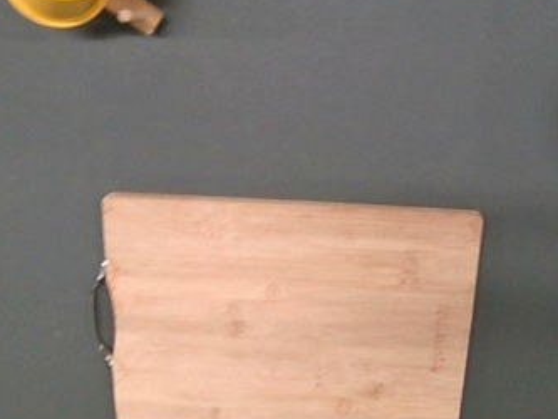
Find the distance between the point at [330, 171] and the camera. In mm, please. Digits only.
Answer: 564
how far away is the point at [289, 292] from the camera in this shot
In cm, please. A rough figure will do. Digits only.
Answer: 59
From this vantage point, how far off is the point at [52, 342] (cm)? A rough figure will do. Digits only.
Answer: 64
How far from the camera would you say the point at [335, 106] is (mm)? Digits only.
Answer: 549
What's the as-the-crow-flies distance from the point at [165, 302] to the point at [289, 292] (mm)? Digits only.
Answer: 115
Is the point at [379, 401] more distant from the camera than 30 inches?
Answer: no
